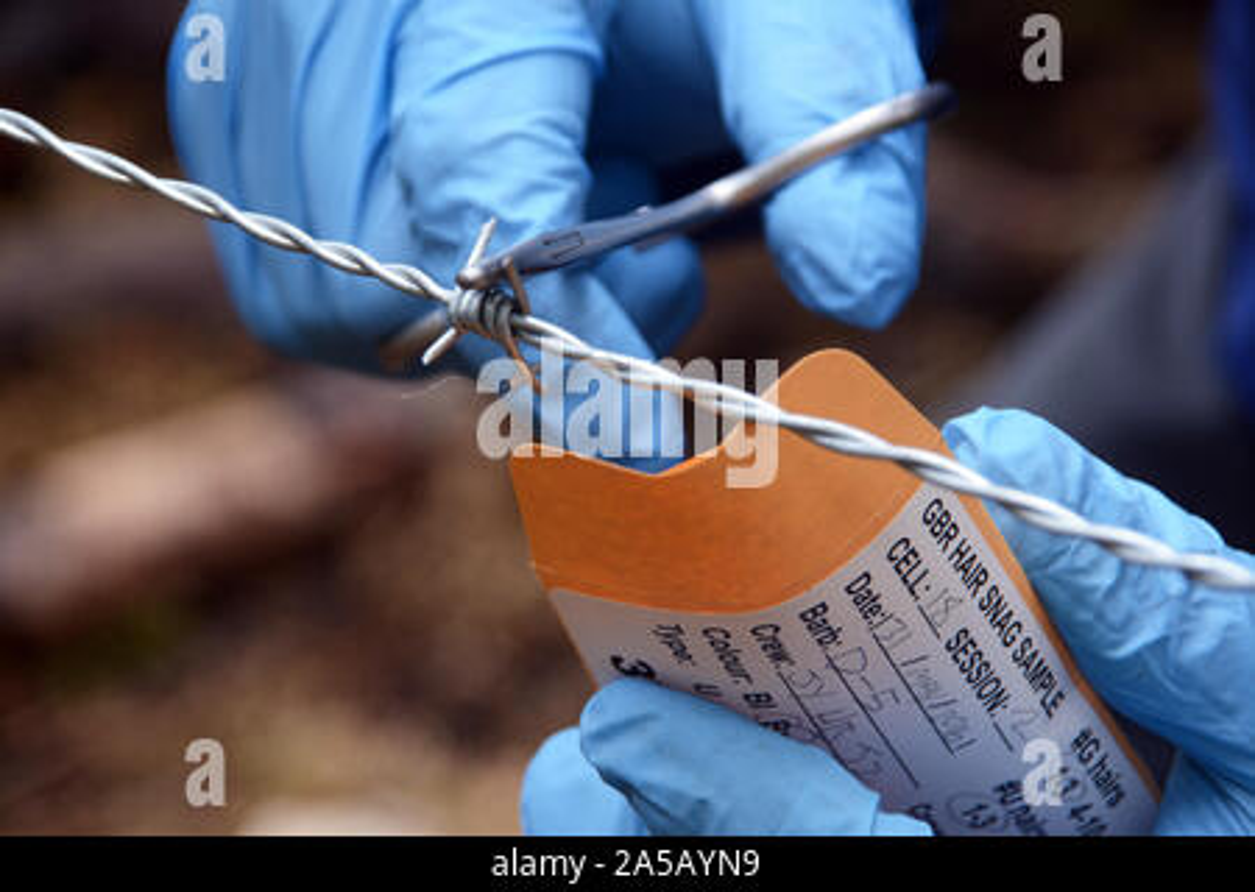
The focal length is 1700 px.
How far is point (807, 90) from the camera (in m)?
0.217
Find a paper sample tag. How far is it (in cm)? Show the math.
Pixel: (840, 620)
Opposite edges: (522, 452), (1153, 787)
Size in pixels = √((1153 - 522)² + (787 - 452)²) = 714 px
Actual size ≈ 8.2 cm
Distance = focal length × actual size / size in pixels = 1700 × 8.2 / 714 = 19.5 cm
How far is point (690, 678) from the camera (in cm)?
20.4
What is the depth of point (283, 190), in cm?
24.0
